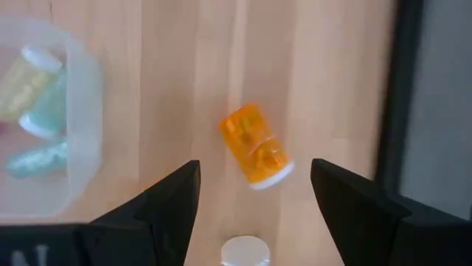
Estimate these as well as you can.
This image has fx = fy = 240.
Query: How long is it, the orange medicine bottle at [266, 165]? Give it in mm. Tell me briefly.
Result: Around 73 mm long.
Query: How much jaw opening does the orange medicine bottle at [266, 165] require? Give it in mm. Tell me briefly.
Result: I'd put it at 41 mm.
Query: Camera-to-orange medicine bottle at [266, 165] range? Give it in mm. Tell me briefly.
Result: 206 mm.
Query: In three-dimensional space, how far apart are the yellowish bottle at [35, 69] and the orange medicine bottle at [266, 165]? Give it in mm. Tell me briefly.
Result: About 208 mm.
